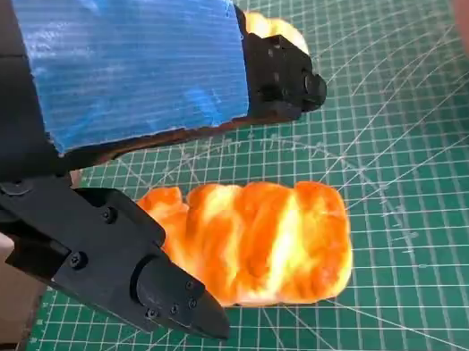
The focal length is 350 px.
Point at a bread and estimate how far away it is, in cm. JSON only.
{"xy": [263, 243], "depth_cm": 15.0}
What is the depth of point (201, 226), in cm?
16.2
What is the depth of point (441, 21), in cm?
24.9
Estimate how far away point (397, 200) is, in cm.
19.1
